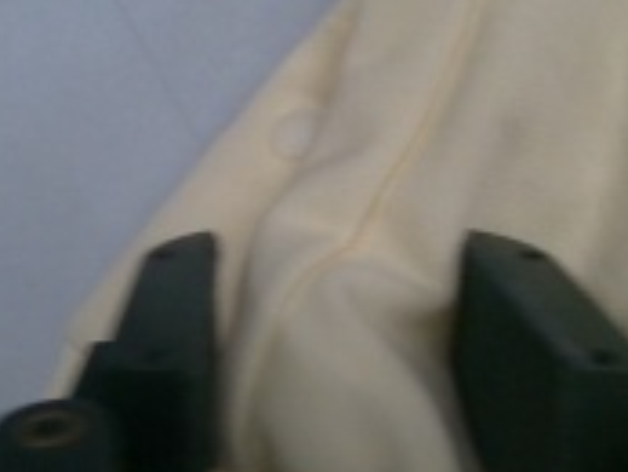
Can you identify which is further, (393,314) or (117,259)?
(117,259)

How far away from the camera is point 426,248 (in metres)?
0.108

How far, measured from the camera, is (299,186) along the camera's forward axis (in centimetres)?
11.3

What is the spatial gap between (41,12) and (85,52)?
0.015 m

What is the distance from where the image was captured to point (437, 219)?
0.366 feet

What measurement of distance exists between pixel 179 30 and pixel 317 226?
0.241 feet

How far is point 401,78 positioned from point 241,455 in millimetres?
63

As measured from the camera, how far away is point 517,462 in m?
0.083

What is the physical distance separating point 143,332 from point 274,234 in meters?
0.030

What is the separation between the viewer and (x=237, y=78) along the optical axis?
0.504 feet

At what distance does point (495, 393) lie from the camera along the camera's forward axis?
88 mm

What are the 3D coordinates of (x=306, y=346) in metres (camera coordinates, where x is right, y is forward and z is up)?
(-0.001, 0.096, -0.013)

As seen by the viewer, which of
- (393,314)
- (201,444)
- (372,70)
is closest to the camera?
(201,444)

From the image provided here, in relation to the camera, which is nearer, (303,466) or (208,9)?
(303,466)

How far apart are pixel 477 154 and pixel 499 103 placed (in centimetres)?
1.1

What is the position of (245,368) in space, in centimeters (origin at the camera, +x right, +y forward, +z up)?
(-0.9, 9.5, -1.6)

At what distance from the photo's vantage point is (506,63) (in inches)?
5.10

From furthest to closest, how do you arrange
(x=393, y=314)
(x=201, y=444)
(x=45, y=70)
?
(x=45, y=70)
(x=393, y=314)
(x=201, y=444)

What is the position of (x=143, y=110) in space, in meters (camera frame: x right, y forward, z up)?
(-0.033, 0.152, 0.024)

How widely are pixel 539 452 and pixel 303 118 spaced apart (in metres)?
0.073

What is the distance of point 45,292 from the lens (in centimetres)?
14.0

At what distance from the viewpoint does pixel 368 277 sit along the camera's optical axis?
0.101 meters

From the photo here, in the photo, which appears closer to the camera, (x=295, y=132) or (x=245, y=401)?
(x=245, y=401)
